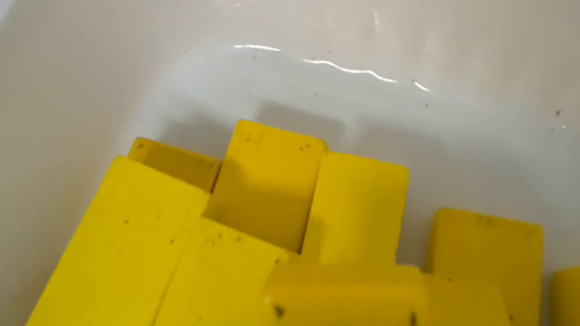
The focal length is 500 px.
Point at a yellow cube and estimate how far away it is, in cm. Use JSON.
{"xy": [362, 187], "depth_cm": 13.1}
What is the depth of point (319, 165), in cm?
14.2
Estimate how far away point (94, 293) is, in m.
0.120
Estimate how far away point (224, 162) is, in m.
0.146
